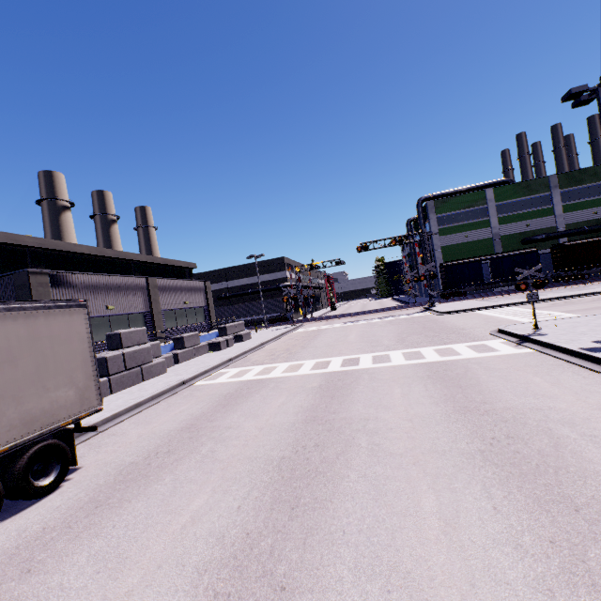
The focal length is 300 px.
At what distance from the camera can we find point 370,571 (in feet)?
11.2

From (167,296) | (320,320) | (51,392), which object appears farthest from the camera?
(320,320)

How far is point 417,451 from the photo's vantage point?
225 inches

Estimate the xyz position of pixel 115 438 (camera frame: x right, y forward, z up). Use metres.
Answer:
(-5.51, 8.92, -4.08)

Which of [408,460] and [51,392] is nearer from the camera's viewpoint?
[408,460]

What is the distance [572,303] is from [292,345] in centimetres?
2062

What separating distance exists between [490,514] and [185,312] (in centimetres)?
2604

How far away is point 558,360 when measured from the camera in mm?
9758

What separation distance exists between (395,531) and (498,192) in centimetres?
5132

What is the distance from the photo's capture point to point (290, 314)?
126 ft

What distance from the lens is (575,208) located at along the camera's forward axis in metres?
41.2

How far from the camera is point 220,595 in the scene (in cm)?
340

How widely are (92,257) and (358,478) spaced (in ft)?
101

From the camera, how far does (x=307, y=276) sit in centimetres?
6988

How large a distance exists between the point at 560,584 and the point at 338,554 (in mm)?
2242

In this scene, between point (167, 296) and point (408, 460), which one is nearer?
point (408, 460)

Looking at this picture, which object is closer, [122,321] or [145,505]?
[145,505]

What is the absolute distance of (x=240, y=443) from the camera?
285 inches

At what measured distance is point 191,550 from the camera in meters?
4.12

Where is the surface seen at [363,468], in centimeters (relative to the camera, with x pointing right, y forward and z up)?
(115, 544, -303)

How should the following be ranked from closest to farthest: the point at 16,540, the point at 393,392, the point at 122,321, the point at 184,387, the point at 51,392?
the point at 16,540 → the point at 51,392 → the point at 393,392 → the point at 184,387 → the point at 122,321

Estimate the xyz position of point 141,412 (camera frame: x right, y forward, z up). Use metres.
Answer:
(-5.90, 11.14, -4.16)

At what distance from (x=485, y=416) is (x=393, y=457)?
263 centimetres
